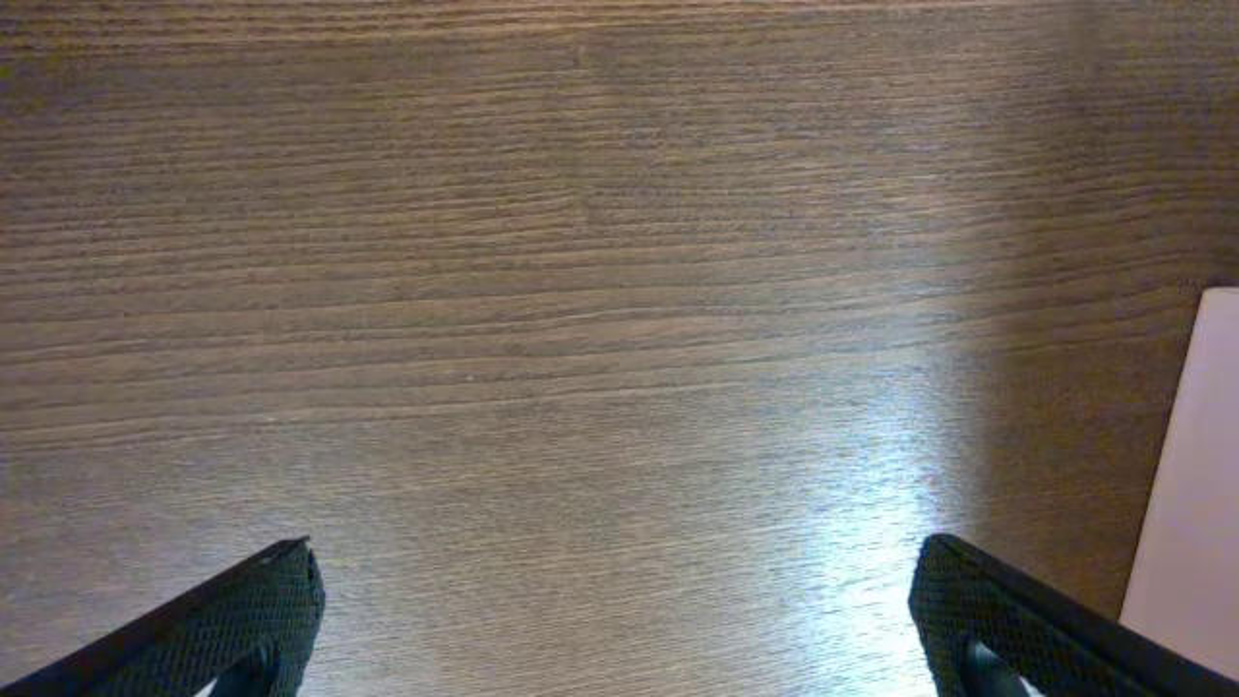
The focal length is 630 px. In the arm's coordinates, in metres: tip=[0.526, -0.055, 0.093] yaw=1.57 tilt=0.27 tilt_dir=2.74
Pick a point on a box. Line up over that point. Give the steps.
Box: at (1201, 523)
Going straight down, the gripper lands at: (582, 392)
Offset right in the image: about 0.200 m
Offset up in the image: about -0.043 m
Image right, in the arm's axes = (cos(yaw), sin(yaw)) = (cos(1.57), sin(1.57)) = (0.001, 1.000)
Image up, in the arm's axes = (-sin(yaw), cos(yaw)) = (-1.000, 0.001)
Move = offset right * image right + offset up * image up = 0.200 * (0.001, 1.000) + (-0.043) * (-1.000, 0.001) = (0.043, 0.200) m
New position = tip + move = (0.526, -0.055) + (0.043, 0.200) = (0.569, 0.145) m
Distance to move = sqrt(0.043^2 + 0.200^2) = 0.205 m
Lined up before the move (within 0.02 m)? 0.205 >= 0.02, so no
